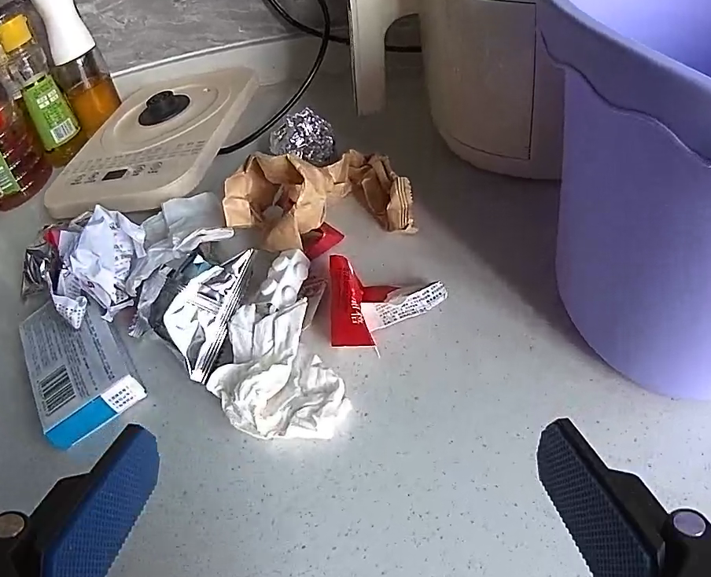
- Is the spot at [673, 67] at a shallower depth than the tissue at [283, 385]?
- Yep.
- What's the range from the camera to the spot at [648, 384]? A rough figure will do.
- 20cm.
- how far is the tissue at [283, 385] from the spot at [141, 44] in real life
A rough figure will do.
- 46cm.
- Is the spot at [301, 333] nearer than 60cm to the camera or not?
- Yep.
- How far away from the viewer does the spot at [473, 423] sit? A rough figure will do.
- 22cm.
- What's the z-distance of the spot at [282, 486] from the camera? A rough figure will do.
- 21cm.
